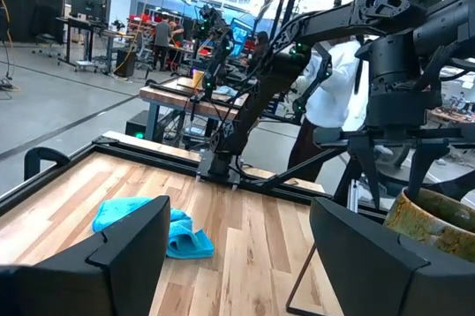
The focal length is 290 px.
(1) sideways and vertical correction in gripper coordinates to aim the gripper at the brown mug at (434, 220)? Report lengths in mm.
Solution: right: 205, then down: 97
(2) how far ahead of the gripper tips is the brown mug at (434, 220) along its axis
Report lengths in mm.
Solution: 151
